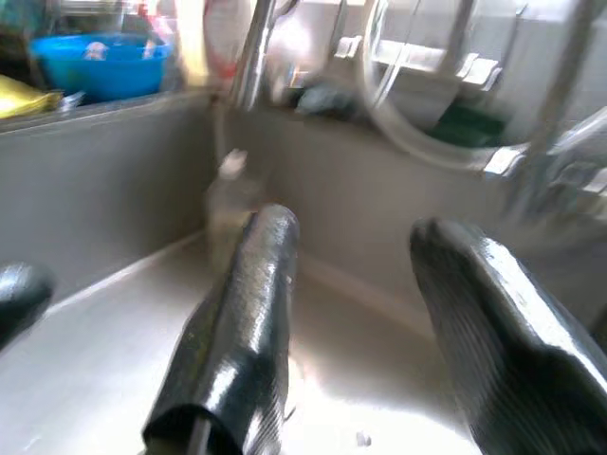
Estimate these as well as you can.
Of the two, the spot at pixel (x=450, y=105) and the spot at pixel (x=10, y=33), which is closest to the camera? Answer in a sentence.

Between the spot at pixel (x=10, y=33) and the spot at pixel (x=450, y=105), the nearer to the camera turns out to be the spot at pixel (x=450, y=105).

Of the two, the spot at pixel (x=397, y=136) and the spot at pixel (x=267, y=224), which is closest to the camera? Answer in a sentence.

Between the spot at pixel (x=267, y=224) and the spot at pixel (x=397, y=136), the nearer to the camera turns out to be the spot at pixel (x=267, y=224).

Of the two, the spot at pixel (x=69, y=400) and the spot at pixel (x=77, y=282), which is closest to the camera? Answer in a sentence.

Between the spot at pixel (x=77, y=282) and the spot at pixel (x=69, y=400), the nearer to the camera turns out to be the spot at pixel (x=69, y=400).

how far away is the spot at pixel (x=432, y=145) from the camera in this shot
Answer in a sentence.

The spot at pixel (x=432, y=145) appears at a camera distance of 38 centimeters.

Using depth, how far is the spot at pixel (x=77, y=282) from the spot at pixel (x=397, y=136)? Answer in a sentence.

A string stretched from the spot at pixel (x=77, y=282) to the spot at pixel (x=397, y=136) would measure 43 centimeters.

How much is the distance from the spot at pixel (x=267, y=224) to the spot at pixel (x=432, y=145)? Answer in a sentence.

Measured in 3D, the distance from the spot at pixel (x=267, y=224) to the spot at pixel (x=432, y=145) is 34 centimeters.

